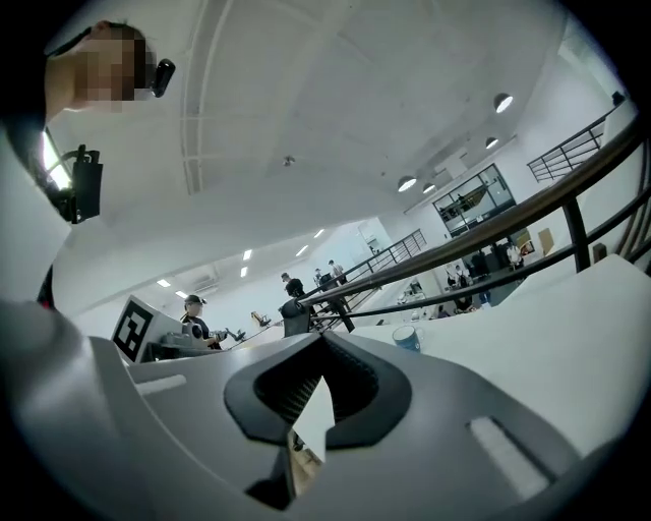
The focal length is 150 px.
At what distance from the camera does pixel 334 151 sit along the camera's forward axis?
9.632 feet

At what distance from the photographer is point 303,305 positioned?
1506mm

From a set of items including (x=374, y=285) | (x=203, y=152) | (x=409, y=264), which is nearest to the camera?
(x=409, y=264)

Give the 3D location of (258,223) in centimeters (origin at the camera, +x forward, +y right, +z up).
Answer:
(276.3, -127.0, 68.4)

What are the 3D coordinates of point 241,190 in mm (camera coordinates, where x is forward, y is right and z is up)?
(2574, -1593, 1301)

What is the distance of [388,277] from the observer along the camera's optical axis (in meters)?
0.80

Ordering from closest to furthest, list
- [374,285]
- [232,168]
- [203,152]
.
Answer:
[374,285] → [203,152] → [232,168]

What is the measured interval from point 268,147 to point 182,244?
2210 millimetres

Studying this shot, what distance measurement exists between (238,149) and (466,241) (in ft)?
10.09

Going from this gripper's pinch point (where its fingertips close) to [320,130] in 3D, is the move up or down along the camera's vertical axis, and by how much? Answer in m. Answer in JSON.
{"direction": "up", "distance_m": 2.440}

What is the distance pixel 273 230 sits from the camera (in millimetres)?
2915

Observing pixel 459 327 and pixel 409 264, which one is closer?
pixel 459 327

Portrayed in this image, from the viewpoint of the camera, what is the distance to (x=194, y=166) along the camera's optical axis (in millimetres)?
1795

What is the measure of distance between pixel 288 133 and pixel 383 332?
309.2 cm

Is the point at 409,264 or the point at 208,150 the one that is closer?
the point at 409,264

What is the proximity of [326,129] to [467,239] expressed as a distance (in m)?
3.08

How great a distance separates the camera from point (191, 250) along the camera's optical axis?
81.51 inches

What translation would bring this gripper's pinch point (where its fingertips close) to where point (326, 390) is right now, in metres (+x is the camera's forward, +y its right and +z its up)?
(0.402, 0.010, -0.476)

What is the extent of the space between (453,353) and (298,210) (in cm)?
330.8

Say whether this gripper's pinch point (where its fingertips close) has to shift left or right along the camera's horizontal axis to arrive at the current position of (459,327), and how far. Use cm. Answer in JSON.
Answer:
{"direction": "right", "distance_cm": 49.0}

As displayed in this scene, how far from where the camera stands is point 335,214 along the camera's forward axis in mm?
3748

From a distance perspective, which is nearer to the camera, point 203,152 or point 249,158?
point 203,152

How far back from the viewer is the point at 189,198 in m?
2.10

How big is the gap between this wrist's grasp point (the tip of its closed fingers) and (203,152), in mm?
3037

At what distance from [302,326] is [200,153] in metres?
2.90

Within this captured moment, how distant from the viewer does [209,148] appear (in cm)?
172.7

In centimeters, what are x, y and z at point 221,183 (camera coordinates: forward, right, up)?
(238.4, -194.7, 141.3)
